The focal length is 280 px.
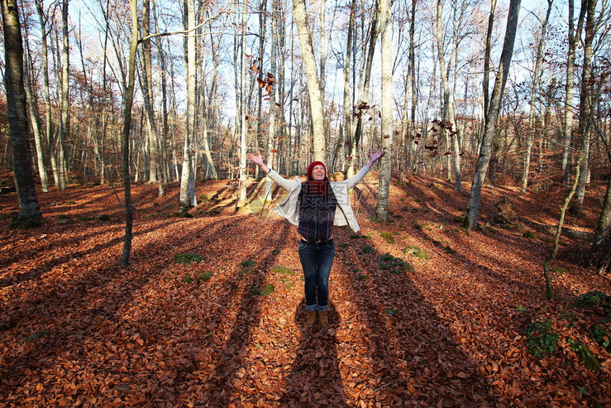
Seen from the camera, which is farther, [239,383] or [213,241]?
[213,241]

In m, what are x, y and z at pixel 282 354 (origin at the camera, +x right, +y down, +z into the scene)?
(-0.29, 1.92, 3.59)

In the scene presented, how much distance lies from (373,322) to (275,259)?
293 cm

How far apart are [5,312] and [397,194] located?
50.2 ft

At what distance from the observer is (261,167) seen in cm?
367

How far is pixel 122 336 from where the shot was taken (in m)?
3.69

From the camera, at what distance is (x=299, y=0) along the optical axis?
695 centimetres

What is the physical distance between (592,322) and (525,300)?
946mm

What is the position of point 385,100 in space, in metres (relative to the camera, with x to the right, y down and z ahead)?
(2.65, -3.40, 9.06)

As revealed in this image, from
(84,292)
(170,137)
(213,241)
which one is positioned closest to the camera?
(84,292)

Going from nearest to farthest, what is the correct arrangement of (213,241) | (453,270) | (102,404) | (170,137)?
(102,404) < (453,270) < (213,241) < (170,137)

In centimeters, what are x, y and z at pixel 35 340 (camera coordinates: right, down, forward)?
(-317, 161, 339)

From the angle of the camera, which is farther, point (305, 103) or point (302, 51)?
point (305, 103)

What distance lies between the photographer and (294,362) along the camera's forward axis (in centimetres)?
347

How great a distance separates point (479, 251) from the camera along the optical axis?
7.67 meters

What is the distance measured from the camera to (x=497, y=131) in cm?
1330

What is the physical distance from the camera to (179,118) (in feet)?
111

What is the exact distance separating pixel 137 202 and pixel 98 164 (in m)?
18.0

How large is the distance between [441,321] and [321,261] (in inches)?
81.6

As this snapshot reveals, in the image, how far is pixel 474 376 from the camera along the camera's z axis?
306 cm

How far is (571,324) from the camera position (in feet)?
11.2

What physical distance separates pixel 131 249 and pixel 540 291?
8288mm

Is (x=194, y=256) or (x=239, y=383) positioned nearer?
(x=239, y=383)
